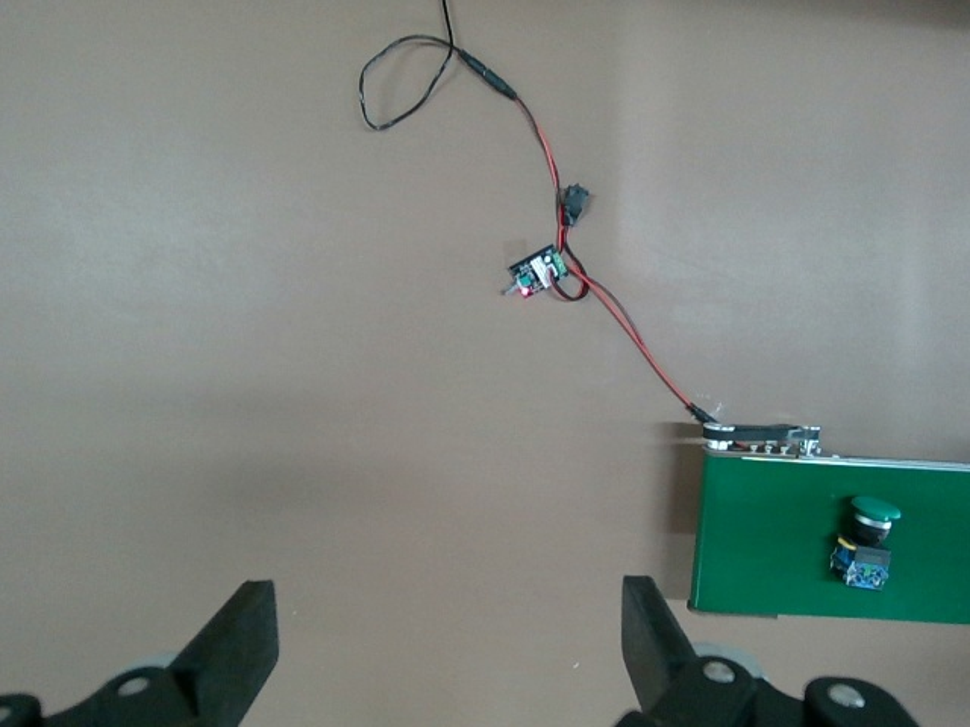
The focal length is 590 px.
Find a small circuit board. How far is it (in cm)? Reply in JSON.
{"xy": [537, 271], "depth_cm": 57.5}
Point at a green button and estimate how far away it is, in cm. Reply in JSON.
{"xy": [881, 511], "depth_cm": 53.3}
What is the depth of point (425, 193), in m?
0.578
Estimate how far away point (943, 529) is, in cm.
54.4
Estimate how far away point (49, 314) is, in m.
0.585
